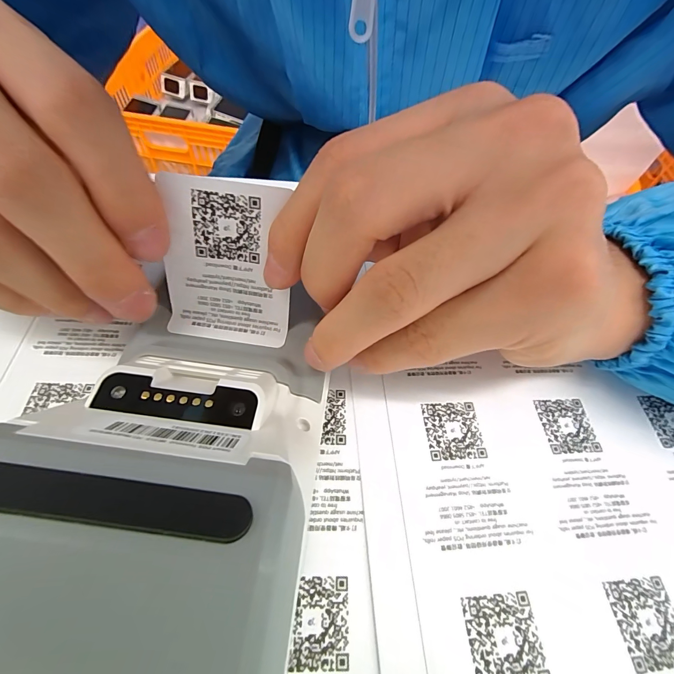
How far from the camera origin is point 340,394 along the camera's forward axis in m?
0.140

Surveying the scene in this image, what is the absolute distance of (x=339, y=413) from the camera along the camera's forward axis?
0.135 meters

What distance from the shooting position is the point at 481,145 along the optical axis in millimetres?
83

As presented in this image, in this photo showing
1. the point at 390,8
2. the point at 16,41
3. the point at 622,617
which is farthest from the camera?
the point at 390,8

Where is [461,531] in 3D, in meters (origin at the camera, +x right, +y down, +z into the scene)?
(0.042, 0.065, 0.116)

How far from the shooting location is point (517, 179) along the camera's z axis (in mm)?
83

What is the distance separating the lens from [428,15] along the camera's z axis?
0.155m

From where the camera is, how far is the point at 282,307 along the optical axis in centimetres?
12.8

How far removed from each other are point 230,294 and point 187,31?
0.225 m

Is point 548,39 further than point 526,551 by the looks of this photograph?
Yes

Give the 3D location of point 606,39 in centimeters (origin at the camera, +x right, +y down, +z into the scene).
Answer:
(12.8, -14.1, 16.4)

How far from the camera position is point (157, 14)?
21.3 cm

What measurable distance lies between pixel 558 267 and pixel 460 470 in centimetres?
8.0

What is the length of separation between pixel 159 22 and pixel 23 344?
216 millimetres

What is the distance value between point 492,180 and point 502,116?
0.57 inches

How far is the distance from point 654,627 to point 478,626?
0.187 ft

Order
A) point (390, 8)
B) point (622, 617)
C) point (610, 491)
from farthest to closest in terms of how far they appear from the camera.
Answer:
1. point (390, 8)
2. point (610, 491)
3. point (622, 617)

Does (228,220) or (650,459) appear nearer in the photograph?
(228,220)

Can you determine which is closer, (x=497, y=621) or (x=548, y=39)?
(x=497, y=621)

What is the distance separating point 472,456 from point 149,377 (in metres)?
0.114

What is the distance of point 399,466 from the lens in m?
0.126

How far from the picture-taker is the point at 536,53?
176 millimetres

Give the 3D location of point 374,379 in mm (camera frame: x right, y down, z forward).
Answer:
(15, 18, 143)
